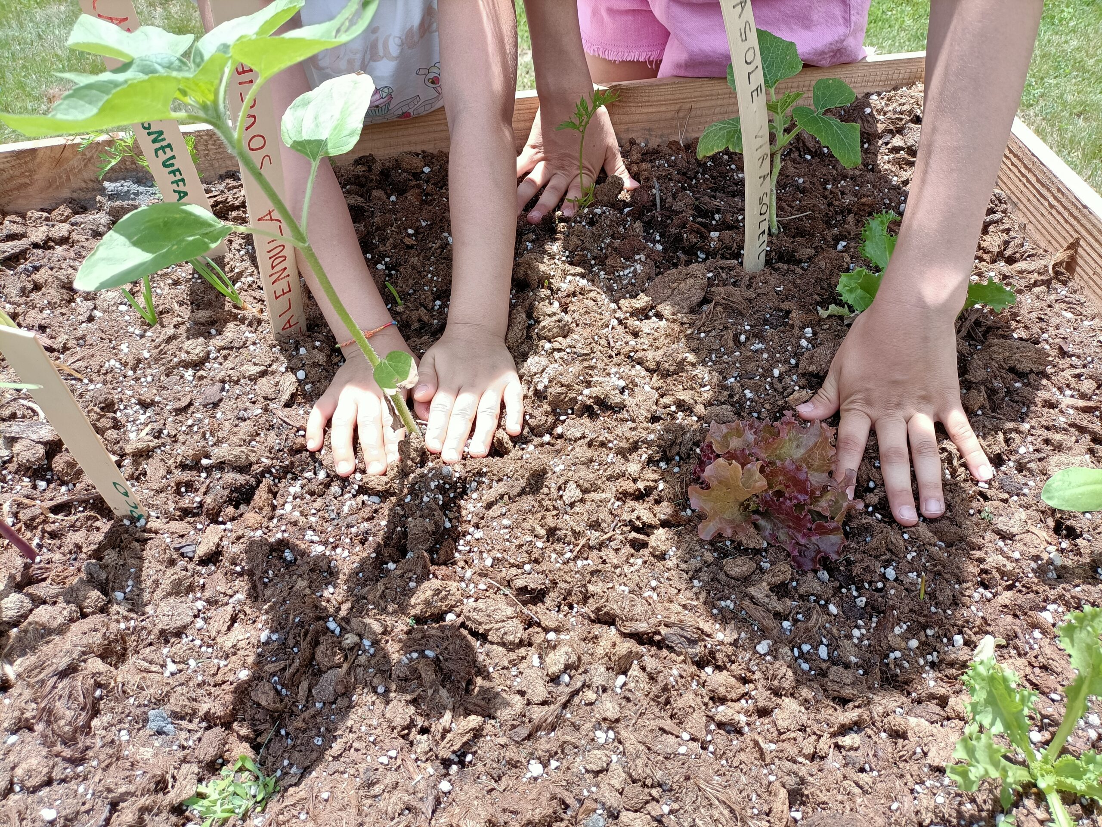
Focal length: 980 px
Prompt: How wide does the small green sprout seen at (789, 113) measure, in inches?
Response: roughly 6.4 in

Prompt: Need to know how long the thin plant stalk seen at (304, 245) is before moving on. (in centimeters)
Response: roughly 25.5 cm

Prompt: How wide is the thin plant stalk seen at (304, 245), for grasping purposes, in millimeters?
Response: roughly 8 mm

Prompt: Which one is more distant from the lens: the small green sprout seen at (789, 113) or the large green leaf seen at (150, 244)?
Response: the small green sprout

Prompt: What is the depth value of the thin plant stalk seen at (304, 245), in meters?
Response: roughly 0.677 m

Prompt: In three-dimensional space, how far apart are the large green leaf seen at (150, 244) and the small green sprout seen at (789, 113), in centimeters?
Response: roughly 66.6 cm

